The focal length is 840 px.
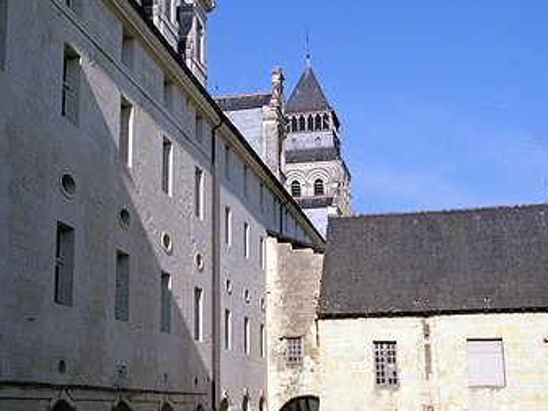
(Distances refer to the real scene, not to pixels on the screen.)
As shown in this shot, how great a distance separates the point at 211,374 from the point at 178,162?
20.1 feet

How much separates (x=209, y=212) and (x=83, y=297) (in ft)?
31.8

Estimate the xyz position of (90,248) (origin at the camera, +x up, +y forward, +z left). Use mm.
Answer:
(-818, 15990, 3480)

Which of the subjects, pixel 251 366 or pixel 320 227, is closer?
pixel 251 366

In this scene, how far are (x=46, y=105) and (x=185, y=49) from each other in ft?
35.7

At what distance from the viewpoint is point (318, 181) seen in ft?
238

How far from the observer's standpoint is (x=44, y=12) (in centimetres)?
1471

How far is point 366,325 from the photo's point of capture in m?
28.4

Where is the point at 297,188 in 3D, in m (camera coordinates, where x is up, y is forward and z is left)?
(1.50, 73.41, -2.07)

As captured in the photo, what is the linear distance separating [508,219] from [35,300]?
21421 mm

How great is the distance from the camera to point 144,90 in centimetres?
1971

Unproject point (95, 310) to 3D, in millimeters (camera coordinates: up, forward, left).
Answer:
(-1996, 16042, 3392)

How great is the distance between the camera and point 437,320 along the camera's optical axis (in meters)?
27.9

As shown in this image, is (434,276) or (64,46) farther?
(434,276)

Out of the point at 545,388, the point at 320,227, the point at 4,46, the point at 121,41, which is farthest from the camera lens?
the point at 320,227

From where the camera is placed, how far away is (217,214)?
2574 centimetres

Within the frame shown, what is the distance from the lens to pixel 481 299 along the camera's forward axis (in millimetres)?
27825

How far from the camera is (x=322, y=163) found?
7291cm

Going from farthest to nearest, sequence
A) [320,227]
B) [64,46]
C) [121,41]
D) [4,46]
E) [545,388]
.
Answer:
[320,227] > [545,388] > [121,41] > [64,46] > [4,46]

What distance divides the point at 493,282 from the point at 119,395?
1563 cm

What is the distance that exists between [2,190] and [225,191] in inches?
570

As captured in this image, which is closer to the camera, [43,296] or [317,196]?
[43,296]

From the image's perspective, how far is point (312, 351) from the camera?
3072cm
